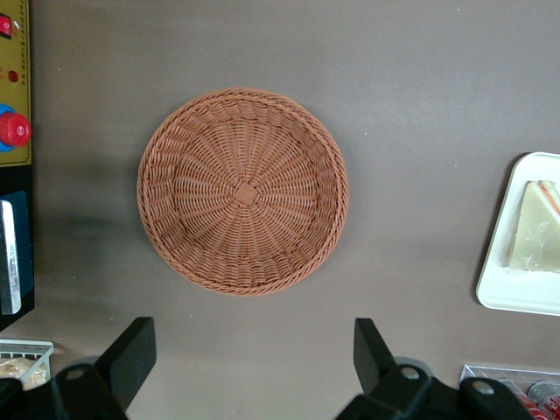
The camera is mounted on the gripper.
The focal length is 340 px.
When the sandwich is moved to the basket seen at 243,179, does it go right or left in the photo?
Left.
Quick one: the basket seen at 243,179 wider than 13 cm? Yes or no?
Yes.
As seen in the frame, should the basket seen at 243,179 be carried up or down to reach the sandwich?
Down.
